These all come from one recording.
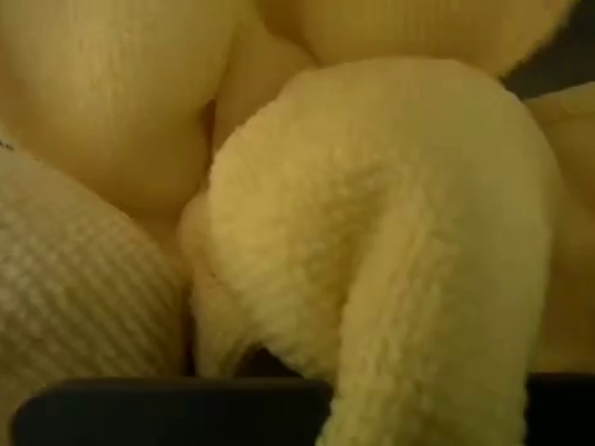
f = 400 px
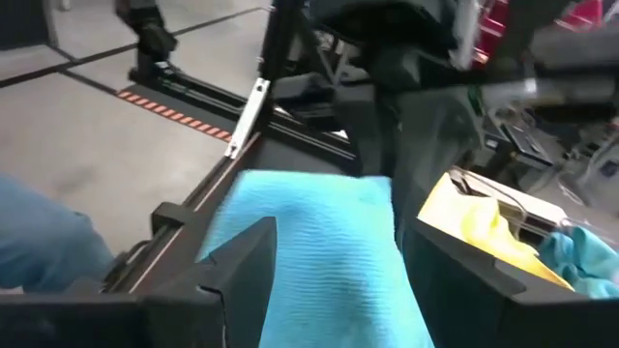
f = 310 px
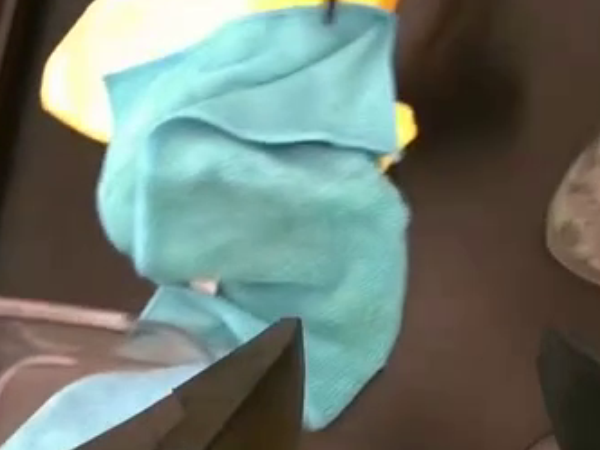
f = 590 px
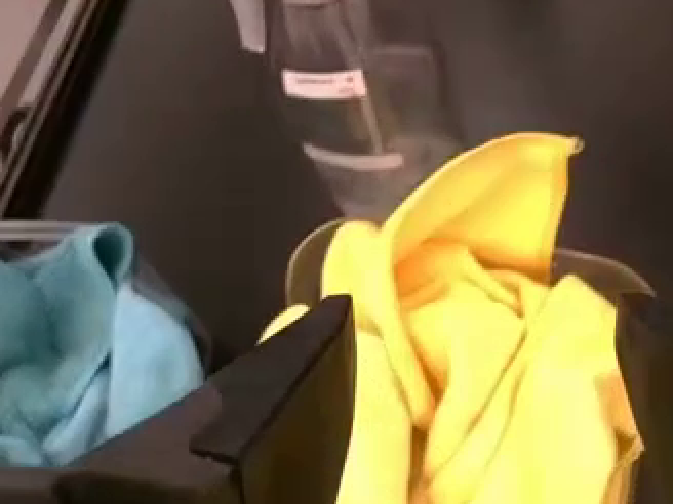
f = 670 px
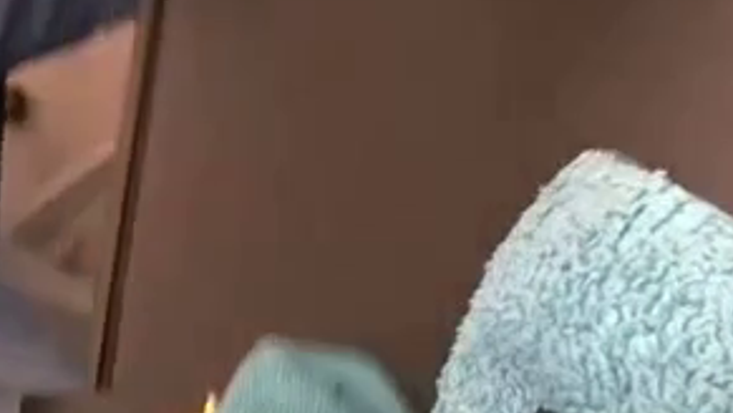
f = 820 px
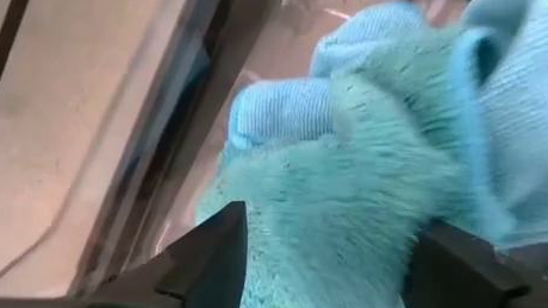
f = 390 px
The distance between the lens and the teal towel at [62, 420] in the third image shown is 0.222 meters.
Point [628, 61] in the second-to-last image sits 0.265 meters from the camera.
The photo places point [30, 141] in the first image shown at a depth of 0.088 meters.
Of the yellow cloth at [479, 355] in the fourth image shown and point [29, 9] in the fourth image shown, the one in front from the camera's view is the yellow cloth at [479, 355] in the fourth image shown.
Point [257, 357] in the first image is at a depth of 0.062 meters.
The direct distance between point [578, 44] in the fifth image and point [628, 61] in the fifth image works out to 0.018 meters.
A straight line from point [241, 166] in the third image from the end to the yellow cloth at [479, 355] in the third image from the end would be 0.285 meters long.
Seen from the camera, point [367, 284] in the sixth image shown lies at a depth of 0.098 meters.
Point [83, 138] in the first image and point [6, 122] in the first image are 0.019 meters apart.
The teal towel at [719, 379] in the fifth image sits 0.085 meters from the camera.
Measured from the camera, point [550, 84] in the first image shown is 0.142 meters away.
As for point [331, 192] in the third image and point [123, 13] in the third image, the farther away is point [123, 13] in the third image.
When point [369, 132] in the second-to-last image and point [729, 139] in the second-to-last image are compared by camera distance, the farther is point [369, 132] in the second-to-last image.
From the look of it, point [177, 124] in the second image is 1.853 meters from the camera.
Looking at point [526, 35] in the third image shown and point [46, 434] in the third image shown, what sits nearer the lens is point [46, 434] in the third image shown.
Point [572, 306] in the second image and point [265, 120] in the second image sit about 0.587 meters from each other.
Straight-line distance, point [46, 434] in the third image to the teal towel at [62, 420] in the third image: 0.007 meters.
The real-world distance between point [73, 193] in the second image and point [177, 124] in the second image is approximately 0.705 meters.
